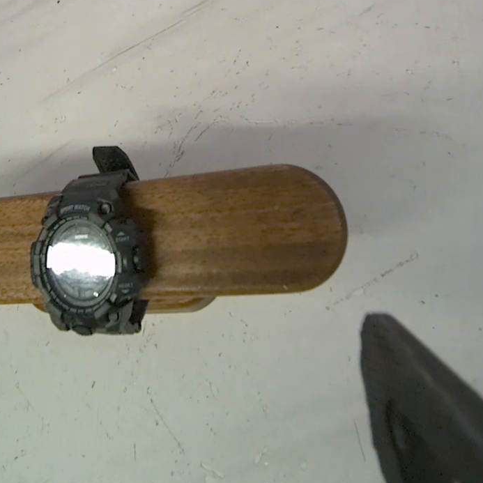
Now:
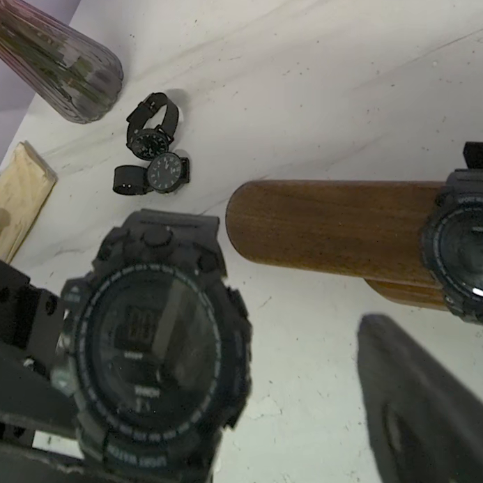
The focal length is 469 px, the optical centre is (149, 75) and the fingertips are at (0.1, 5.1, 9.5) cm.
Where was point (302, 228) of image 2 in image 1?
out of view
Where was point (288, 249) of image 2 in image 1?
out of view
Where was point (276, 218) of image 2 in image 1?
out of view
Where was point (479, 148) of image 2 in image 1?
[104, 152]
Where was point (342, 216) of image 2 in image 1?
out of view
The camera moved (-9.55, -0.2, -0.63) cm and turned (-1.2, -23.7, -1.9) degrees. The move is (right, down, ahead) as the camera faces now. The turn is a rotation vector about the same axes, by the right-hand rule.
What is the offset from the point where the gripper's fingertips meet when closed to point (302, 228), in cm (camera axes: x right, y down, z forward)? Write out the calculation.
Match in image 1: out of view, so can't triangulate
Depth by eye ≈ 27.8 cm
Right of the camera ≈ 9.0 cm
Down from the camera ≈ 8.5 cm
From the fingertips = (right, down, depth) - fingertips = (9.0, 8.5, 27.8) - (0.1, 5.1, 9.5) = (8.9, 3.4, 18.3) cm
Between the fingers? no
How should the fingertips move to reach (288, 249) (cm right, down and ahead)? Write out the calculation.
Match in image 1: out of view, so can't triangulate
Depth by eye ≈ 28.1 cm
Right of the camera ≈ 8.3 cm
Down from the camera ≈ 9.7 cm
From the fingertips = (right, down, depth) - fingertips = (8.3, 9.7, 28.1) - (0.1, 5.1, 9.5) = (8.2, 4.6, 18.6) cm
Between the fingers? no
